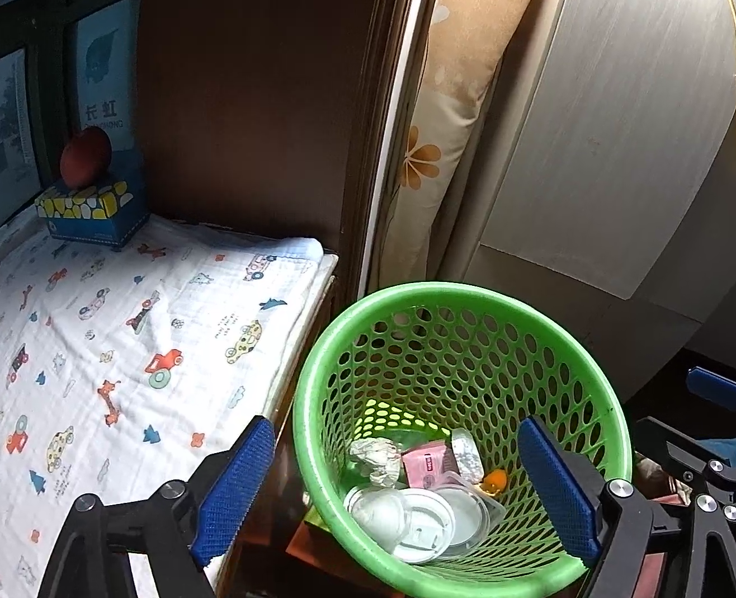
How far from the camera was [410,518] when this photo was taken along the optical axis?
11.76 inches

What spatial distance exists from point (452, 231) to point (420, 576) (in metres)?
0.834

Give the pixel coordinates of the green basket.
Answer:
[462,578]

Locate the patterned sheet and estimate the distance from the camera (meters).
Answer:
(114, 349), 0.276 meters

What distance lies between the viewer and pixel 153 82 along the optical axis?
29.7cm

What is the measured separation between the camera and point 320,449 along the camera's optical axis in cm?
19.1

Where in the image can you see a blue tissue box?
(93,212)

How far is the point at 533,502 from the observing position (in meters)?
0.279

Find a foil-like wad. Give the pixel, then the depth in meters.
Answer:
(466, 450), 0.354 meters

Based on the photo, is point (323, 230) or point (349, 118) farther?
point (323, 230)

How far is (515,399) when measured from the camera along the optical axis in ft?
1.120

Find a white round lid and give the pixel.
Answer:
[427,525]

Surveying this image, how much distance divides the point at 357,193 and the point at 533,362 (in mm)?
262

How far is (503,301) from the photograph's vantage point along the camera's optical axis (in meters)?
0.306

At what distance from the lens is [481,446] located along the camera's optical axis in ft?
1.287

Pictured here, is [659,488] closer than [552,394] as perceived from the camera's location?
No

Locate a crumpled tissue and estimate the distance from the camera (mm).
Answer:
[374, 458], 336 mm

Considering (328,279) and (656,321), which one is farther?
(656,321)

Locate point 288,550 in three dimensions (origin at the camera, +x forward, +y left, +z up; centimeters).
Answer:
(38.2, 12.0, -34.8)

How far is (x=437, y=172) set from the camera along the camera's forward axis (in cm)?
62.3

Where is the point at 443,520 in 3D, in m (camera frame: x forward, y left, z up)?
(0.299, -0.076, -0.229)

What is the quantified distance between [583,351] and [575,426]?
78 millimetres

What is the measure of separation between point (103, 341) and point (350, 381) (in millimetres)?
267
